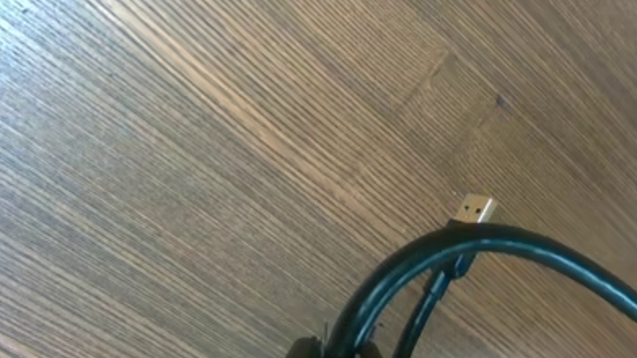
- whats closer to the camera the spot at pixel (259, 93) or the spot at pixel (575, 5)
Tell me briefly.
- Should be the spot at pixel (259, 93).
- whats closer to the camera the spot at pixel (62, 69) or the spot at pixel (406, 353)
Tell me briefly.
- Should be the spot at pixel (62, 69).
- whats closer to the camera the spot at pixel (571, 56) or the spot at pixel (113, 124)
Tell me briefly.
- Should be the spot at pixel (113, 124).
- How far from the camera would you say the spot at pixel (359, 46) is? No need to be exact. Tell me briefly.
- 10 in.
- Please determine how far apart the spot at pixel (113, 124) and the spot at pixel (359, 46) are. No need to be exact. Tell me briefly.
- roughly 4 in
